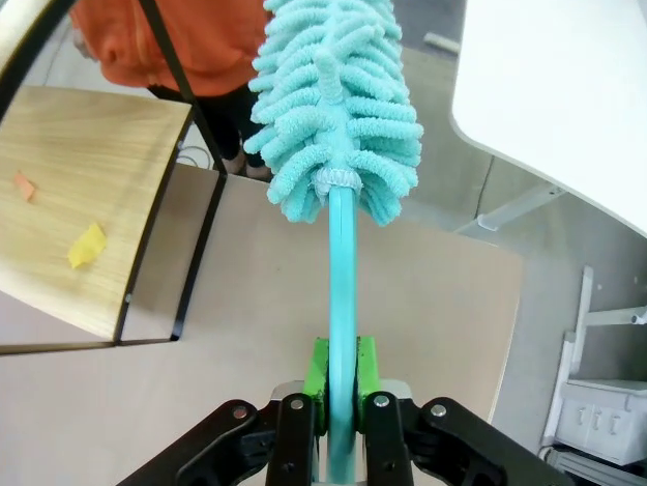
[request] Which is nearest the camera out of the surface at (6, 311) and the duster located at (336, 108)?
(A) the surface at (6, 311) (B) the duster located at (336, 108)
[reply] (B)
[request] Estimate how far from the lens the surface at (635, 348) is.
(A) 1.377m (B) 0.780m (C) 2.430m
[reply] (A)
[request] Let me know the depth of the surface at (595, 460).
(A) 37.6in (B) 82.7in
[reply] (A)
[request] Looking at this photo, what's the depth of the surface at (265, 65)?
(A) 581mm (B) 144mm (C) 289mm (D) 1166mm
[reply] (B)
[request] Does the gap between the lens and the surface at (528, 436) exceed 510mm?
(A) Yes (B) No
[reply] (A)
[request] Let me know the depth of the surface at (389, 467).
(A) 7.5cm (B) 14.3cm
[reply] (A)
